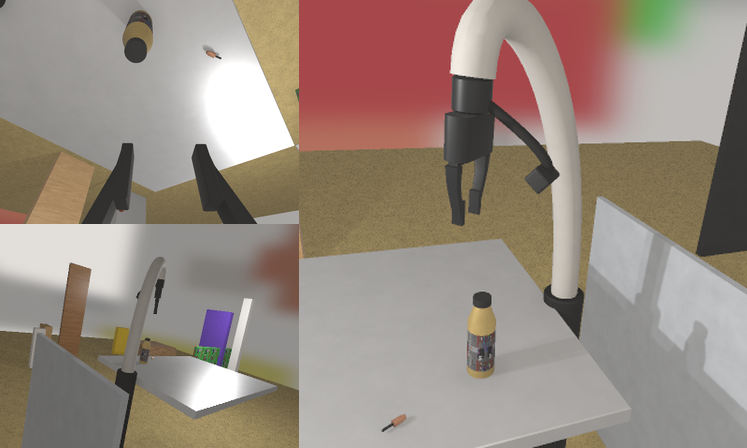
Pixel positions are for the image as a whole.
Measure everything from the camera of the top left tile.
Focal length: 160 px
Where along the depth axis is the spot at (293, 173), counting from the camera? [cm] Reply in plain English.
Approximately 210.7 cm.
I'd like the distance from the camera to the bottle at (137, 36). [cm] Reply in plain English.
About 21.5 cm.
How much distance separates the camera from the spot at (1, 56)? [cm] Reply in plain English.
Roughly 36.6 cm from the viewpoint.
Estimate depth: the plug at (212, 54). [cm] Reply in plain English.
About 34.9 cm.
Please identify which of the spot at (253, 50) and the spot at (271, 147) is nearest the camera. Reply in plain English.
That would be the spot at (253, 50).
depth of the spot at (272, 167)
[cm] Reply in plain English.
The spot at (272, 167) sits about 198.9 cm away.
Give the depth of the spot at (77, 72) relative to the camera. [cm] Reply in plain English.
It's 39.2 cm away.
